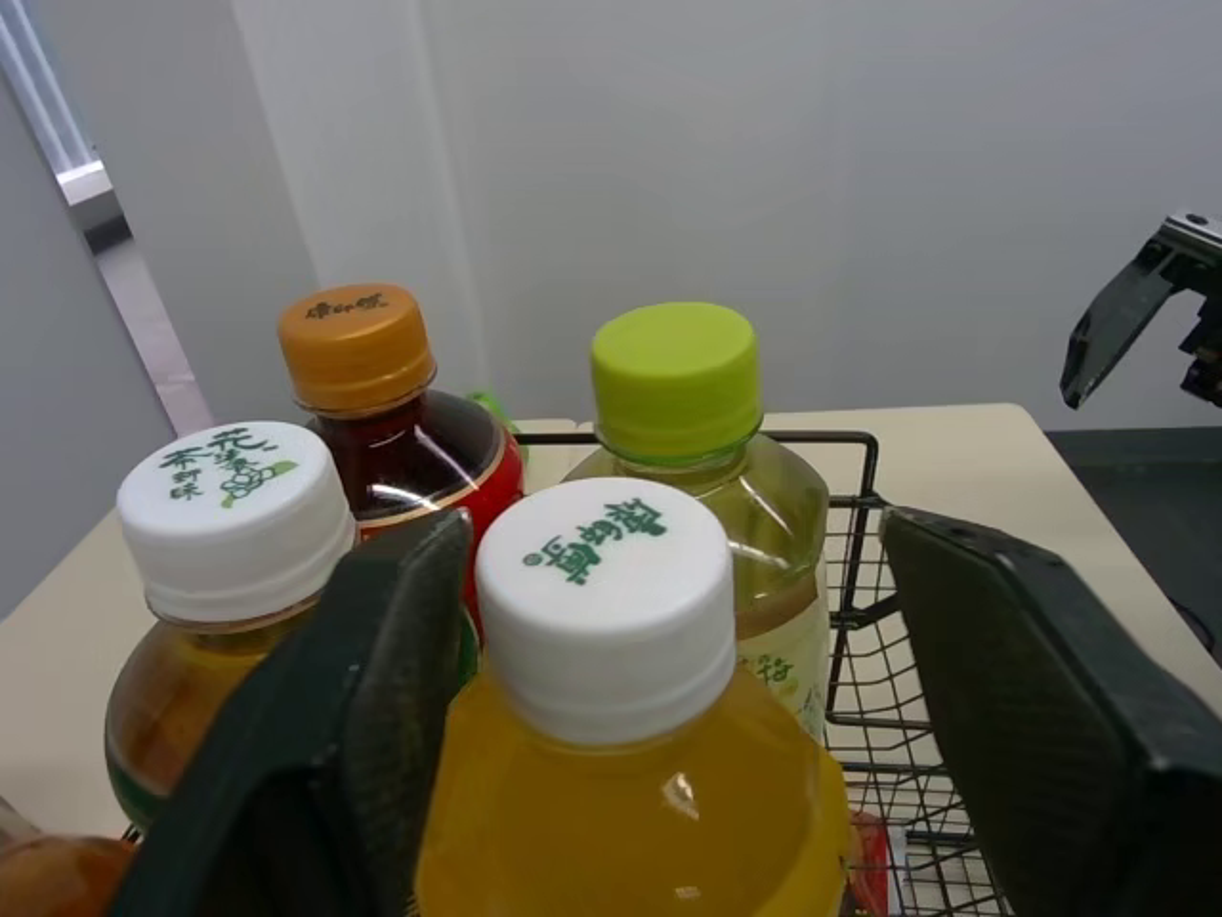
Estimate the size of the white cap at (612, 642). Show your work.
True span ≈ 3.2 cm
Endpoints: (592, 481), (625, 742)
Span in the image = √((625 - 592)² + (742 - 481)²) = 263 px
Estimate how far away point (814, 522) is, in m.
0.14
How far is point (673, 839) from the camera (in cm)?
8.4
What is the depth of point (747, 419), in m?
0.12
